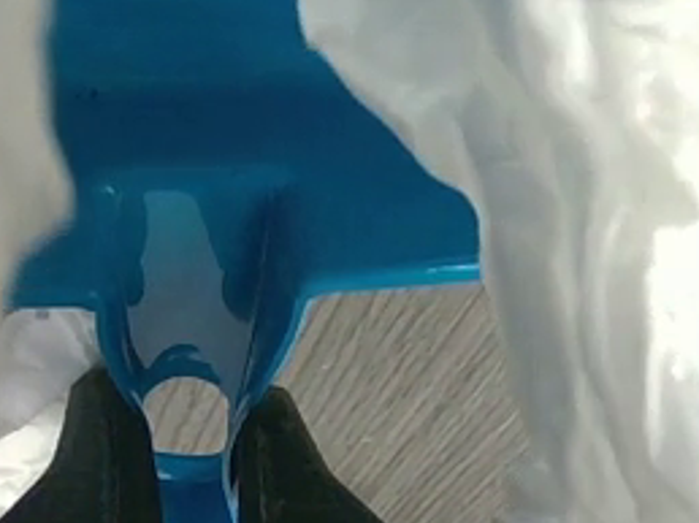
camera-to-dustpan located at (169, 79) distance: 11.2 cm.
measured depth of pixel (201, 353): 12.7 cm.
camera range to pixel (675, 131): 9.4 cm.
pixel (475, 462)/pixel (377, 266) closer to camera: Pixel (377, 266).
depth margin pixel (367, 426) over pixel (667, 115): 10.3 cm.
